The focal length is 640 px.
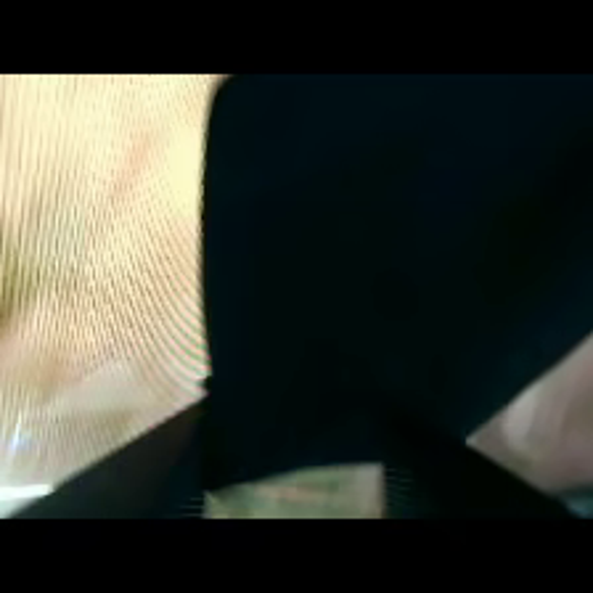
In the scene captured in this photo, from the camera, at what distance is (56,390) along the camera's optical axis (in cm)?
14.8

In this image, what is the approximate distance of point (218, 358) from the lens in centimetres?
16.3

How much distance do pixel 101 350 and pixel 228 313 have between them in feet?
0.106

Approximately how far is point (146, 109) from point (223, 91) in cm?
1.8

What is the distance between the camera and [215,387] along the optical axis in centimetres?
16.4

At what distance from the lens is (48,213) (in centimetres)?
13.6

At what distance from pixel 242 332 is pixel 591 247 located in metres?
0.116

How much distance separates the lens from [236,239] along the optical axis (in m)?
0.156

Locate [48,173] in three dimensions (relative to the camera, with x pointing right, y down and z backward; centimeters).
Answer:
(-4.8, -2.8, -13.3)

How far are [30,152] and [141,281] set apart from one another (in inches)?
1.46

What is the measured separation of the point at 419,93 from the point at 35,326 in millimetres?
111

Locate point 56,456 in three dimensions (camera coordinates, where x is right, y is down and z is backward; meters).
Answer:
(-0.053, 0.036, -0.153)

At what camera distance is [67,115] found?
131mm

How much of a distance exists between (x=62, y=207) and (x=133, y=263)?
20mm

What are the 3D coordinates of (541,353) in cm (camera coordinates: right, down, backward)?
(8.6, 1.5, -20.6)

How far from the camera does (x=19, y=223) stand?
13.4 cm

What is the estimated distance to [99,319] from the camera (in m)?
0.147

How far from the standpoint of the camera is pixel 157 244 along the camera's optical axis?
14.8cm
